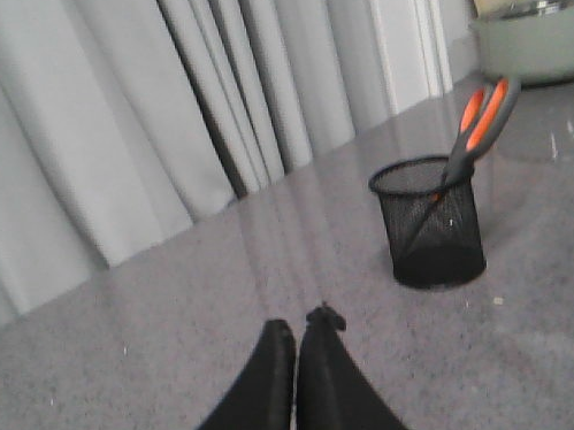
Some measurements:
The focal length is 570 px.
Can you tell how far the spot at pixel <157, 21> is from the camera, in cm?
Somewhere near 73.7 centimeters.
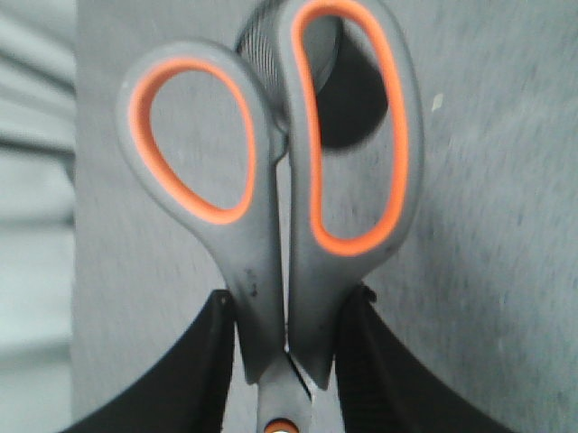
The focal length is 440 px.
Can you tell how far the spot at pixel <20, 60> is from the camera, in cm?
Somewhere near 61.4 centimeters.
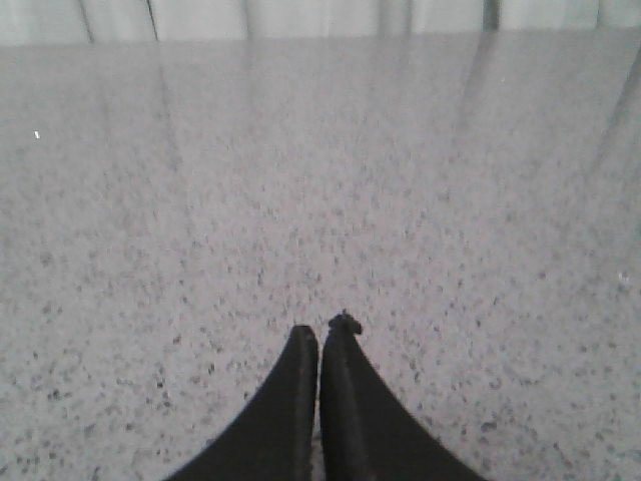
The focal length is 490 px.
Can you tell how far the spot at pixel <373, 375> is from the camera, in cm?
Somewhere near 9.0 centimeters.
